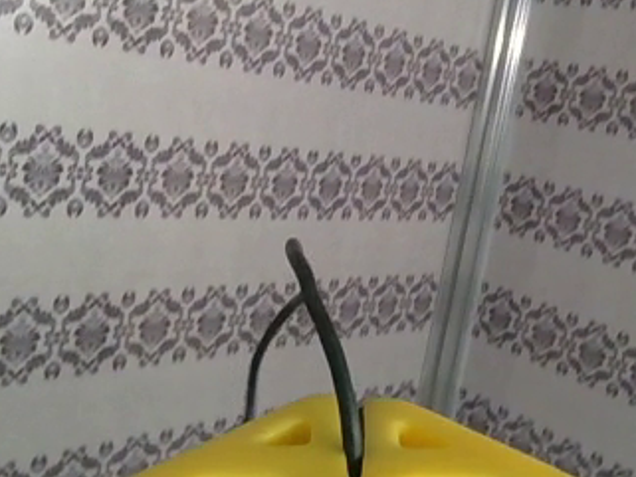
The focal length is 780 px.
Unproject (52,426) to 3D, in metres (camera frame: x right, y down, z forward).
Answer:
(-0.215, 0.151, 0.660)

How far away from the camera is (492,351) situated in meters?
0.931

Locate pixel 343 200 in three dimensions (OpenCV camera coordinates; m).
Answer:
(0.027, -0.040, 0.809)

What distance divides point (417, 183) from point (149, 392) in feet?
1.196

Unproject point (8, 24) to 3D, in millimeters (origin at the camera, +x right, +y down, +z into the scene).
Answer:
(-218, -151, 544)

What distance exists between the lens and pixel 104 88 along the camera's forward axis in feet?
1.982

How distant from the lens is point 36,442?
2.147ft

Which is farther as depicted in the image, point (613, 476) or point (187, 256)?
point (613, 476)

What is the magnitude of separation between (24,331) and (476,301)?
20.77 inches

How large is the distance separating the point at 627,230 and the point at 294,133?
1.183 feet

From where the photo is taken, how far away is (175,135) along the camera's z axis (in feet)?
2.159

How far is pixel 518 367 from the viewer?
90.6cm

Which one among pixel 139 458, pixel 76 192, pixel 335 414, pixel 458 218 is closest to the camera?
pixel 335 414

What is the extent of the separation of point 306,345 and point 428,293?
0.624ft

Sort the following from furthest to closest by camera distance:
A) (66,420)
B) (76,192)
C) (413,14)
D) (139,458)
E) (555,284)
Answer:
(555,284), (413,14), (139,458), (66,420), (76,192)

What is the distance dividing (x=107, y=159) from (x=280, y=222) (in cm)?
19.5

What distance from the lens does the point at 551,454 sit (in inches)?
34.41

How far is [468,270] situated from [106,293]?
1.468 feet

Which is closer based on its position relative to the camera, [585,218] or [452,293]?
[585,218]

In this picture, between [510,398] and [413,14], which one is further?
[510,398]

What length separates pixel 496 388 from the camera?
928mm

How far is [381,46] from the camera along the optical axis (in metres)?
0.785

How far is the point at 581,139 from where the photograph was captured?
0.834 metres
